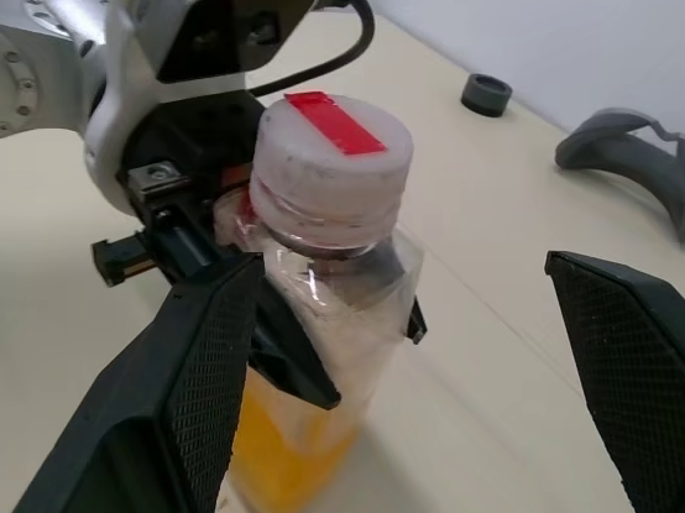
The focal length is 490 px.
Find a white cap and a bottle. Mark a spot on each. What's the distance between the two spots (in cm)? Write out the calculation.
White cap: pixel (331, 157), depth ≈ 10.9 cm
Bottle: pixel (318, 209), depth ≈ 11.3 cm
Offset in the image plane ≈ 1.2 cm
Depth offset = 11.3 - 10.9 = 0.4 cm
Straight-line distance = √(offset in the image plane² + depth offset²) = √(1.2² + 0.4²) = 1.3 cm
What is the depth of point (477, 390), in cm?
29.5
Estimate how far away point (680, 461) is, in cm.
6.3
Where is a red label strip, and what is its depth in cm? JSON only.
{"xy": [318, 108], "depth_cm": 13.3}
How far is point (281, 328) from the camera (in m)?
0.12
